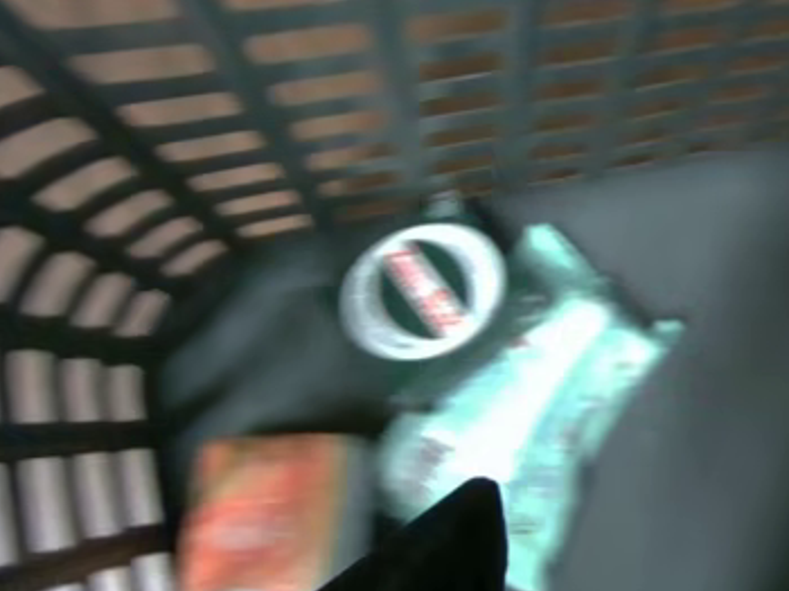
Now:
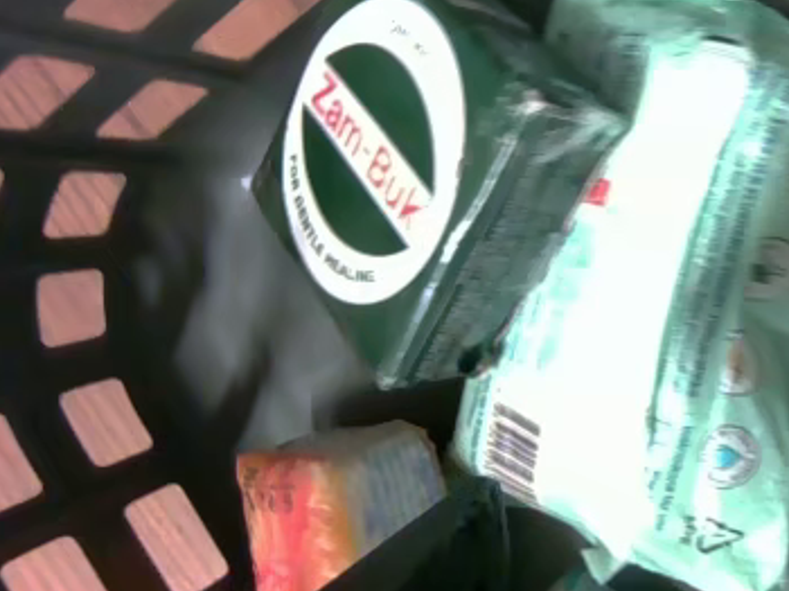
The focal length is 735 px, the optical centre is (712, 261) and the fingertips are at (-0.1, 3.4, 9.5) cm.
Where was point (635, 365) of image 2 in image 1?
[518, 427]
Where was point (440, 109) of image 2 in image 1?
[483, 282]
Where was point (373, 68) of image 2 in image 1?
[439, 253]
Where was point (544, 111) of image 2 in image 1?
[533, 301]
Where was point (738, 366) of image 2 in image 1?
[565, 437]
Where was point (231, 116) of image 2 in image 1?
[299, 242]
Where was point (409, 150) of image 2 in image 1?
[460, 294]
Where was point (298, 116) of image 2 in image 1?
[375, 260]
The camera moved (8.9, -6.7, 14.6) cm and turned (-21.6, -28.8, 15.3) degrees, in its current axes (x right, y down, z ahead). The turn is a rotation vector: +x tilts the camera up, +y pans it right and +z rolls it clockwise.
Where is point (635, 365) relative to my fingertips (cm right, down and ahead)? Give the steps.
In image 1: (518, 427)
Lens distortion: small
Corrected for the turn = (518, 427) rotated by (21.6, 28.8, -15.3) degrees = (908, 138)
Parallax in x = 908 − 635 = 273 px
Pixels from centre = 908 − 712 = 196 px
Depth = (focal length × move right − pixels from centre × move ahead) ÷ parallax = (735 × 8.9 − 196 × 14.6) ÷ 273 = (6541.5 − 2861.6) ÷ 273 = 3679.9 ÷ 273 = 13.5 cm
Right of the camera = (x − centre x) × depth ÷ focal length = (635 − 712) × 13.5 ÷ 735 = -1.4 cm
Down from the camera = (y − centre y) × depth ÷ focal length = (365 − 261) × 13.5 ÷ 735 = 1.9 cm
From the fingertips = (right, down, depth) − fingertips = (-1.4, 1.9, 13.5) − (-0.1, 3.4, 9.5) = (-1.3, -1.5, 4.0) cm
Between the fingers? no
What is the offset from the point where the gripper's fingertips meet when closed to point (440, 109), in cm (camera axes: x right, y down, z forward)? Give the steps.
In image 1: (483, 282)
Lens distortion: small
Corrected for the turn = (483, 282) rotated by (21.6, 28.8, -15.3) degrees = (834, 6)
Parallax in x = 834 − 440 = 394 px
Pixels from centre = 834 − 712 = 122 px
Depth = (focal length × move right − pixels from centre × move ahead) ÷ parallax = (735 × 8.9 − 122 × 14.6) ÷ 394 = (6541.5 − 1781.2) ÷ 394 = 4760.3 ÷ 394 = 12.1 cm
Right of the camera = (x − centre x) × depth ÷ focal length = (440 − 712) × 12.1 ÷ 735 = -4.5 cm
Down from the camera = (y − centre y) × depth ÷ focal length = (109 − 261) × 12.1 ÷ 735 = -2.5 cm
From the fingertips = (right, down, depth) − fingertips = (-4.5, -2.5, 12.1) − (-0.1, 3.4, 9.5) = (-4.4, -5.9, 2.6) cm
Between the fingers? no
